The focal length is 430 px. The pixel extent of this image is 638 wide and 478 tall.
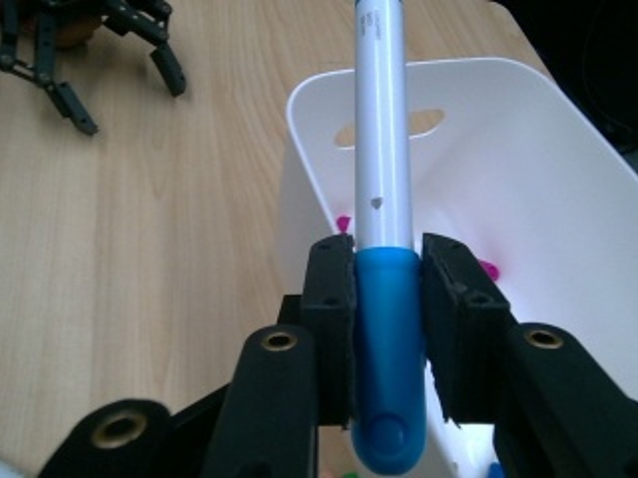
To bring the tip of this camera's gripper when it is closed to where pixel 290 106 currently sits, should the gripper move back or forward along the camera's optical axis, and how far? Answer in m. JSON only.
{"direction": "forward", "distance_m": 0.092}

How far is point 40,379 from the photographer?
10.35 inches

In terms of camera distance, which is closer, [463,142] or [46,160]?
[463,142]

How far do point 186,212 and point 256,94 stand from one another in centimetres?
14.8

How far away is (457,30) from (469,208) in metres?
0.318

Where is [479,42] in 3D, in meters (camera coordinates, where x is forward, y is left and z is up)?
(0.544, -0.208, 0.254)

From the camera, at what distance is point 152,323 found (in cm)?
29.1

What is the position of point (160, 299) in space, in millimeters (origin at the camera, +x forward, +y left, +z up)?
(300, 106, -41)

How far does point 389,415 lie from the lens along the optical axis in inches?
3.36

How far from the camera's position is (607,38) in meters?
1.332

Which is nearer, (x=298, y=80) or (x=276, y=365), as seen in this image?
(x=276, y=365)

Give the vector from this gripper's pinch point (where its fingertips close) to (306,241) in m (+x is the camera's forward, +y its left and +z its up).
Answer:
(0.110, 0.023, 0.007)

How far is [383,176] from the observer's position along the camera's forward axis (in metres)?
0.102

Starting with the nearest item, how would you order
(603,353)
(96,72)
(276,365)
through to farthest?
1. (276,365)
2. (603,353)
3. (96,72)

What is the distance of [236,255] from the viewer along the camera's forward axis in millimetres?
327

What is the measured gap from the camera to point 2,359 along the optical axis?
0.870 ft

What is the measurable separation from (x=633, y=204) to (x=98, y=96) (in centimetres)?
40.8

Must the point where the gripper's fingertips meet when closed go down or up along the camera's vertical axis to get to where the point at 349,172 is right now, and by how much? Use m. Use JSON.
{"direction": "up", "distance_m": 0.056}

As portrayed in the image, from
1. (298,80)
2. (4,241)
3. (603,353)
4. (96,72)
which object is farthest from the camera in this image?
(298,80)

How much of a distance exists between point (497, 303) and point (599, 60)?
5.620ft

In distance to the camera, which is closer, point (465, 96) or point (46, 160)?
point (465, 96)

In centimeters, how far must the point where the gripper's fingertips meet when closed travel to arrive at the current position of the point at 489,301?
4.0

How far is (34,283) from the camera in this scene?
11.44 inches

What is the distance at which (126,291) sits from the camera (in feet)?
0.980

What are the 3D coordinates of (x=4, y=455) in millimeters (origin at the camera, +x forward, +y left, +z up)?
(242, 167, -116)

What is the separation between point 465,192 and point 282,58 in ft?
0.791
